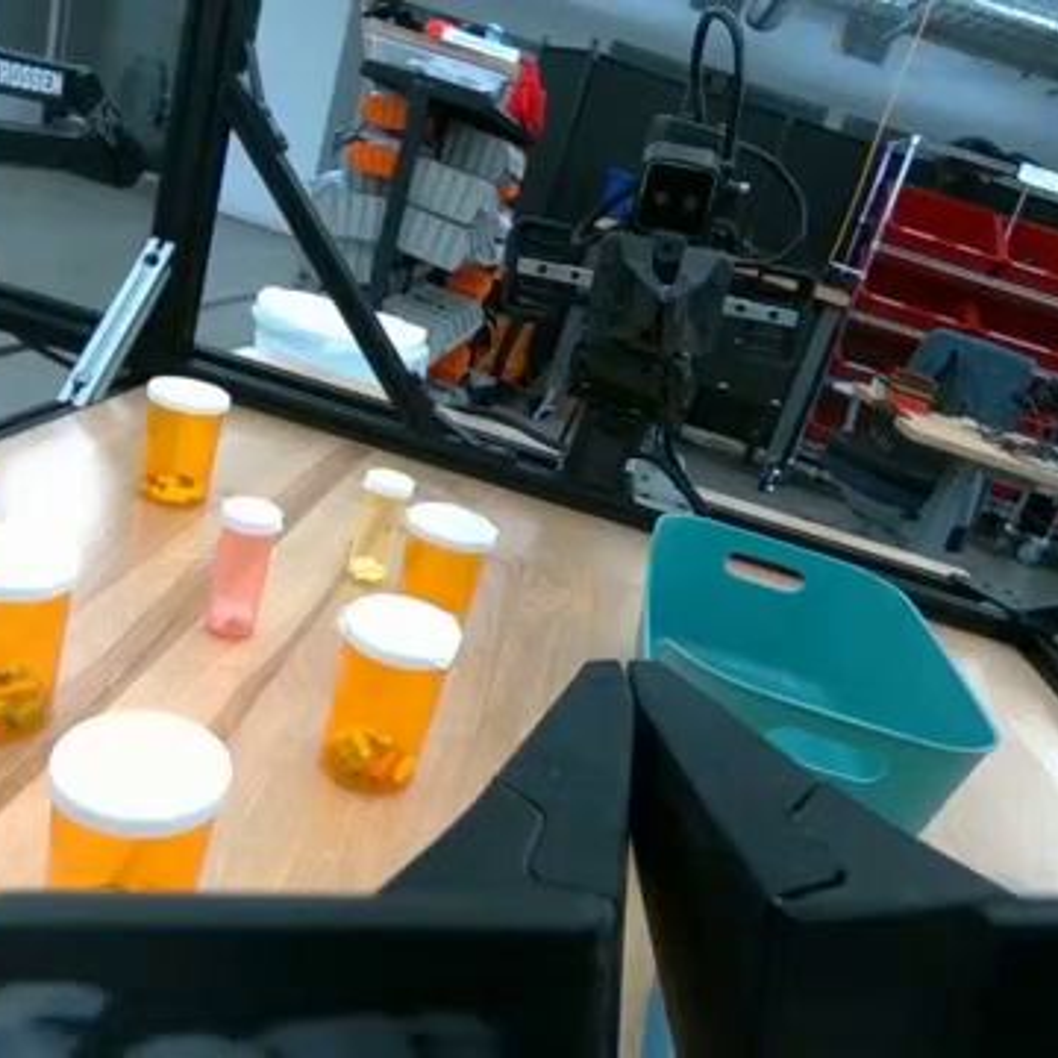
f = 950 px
Imagine wiping the image blank with a sideways stroke beginning at the left border. Does the white cap near [142, 768] vanish ahead of the centre point? yes
If the robot collected items in top-down order as shown in the photo, which of the pink bottle near [251, 515] or the white cap near [142, 768] would be collected later? the white cap
If a depth image from this camera shows near things brighter, would the pink bottle near [251, 515] appear darker than the white cap near [142, 768]? yes
Suppose the lens faces south horizontally: is the teal bin near [789, 630] more to the east or west of the image centre? west
Reading the picture as a north-up map, is the white cap near [142, 768] further north than the pink bottle near [251, 515]? no
